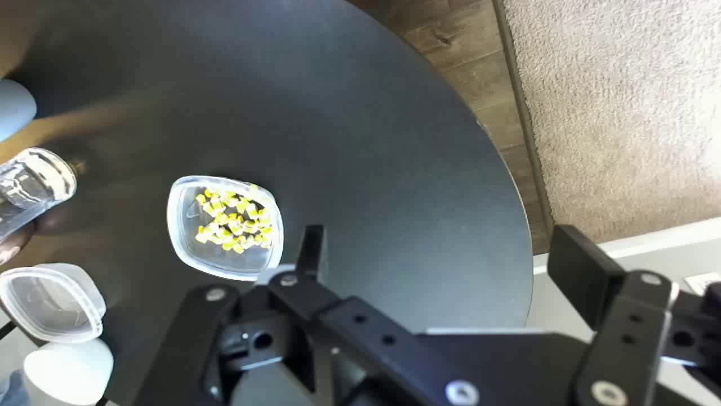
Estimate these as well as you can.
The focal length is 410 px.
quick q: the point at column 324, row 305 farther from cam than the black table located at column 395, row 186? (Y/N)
N.
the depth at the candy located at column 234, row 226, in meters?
Close to 0.682 meters.
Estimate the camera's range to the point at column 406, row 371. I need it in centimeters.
Roughly 7.4 centimeters from the viewpoint.
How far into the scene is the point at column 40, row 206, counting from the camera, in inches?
It's 26.0 inches away.
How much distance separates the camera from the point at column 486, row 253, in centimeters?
Depth: 65.0 centimeters.
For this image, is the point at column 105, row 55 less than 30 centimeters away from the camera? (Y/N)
N.
